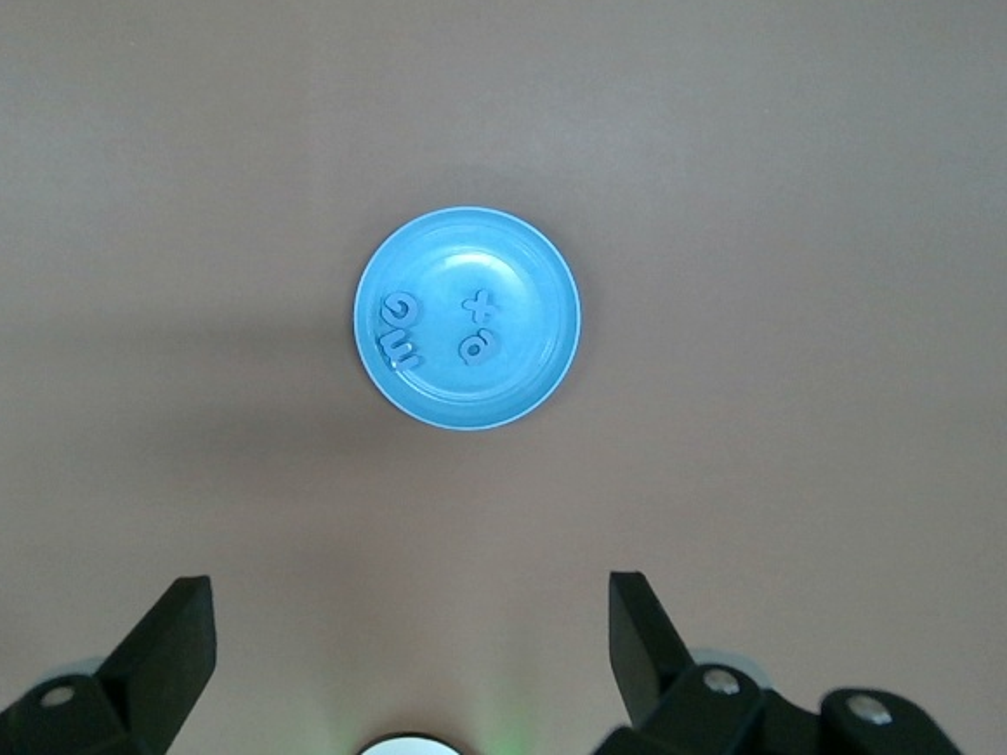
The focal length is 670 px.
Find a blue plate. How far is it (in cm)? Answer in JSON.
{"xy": [469, 320], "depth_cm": 60.8}
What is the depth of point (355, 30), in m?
0.57
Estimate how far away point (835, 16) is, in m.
0.56
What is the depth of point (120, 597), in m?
0.67
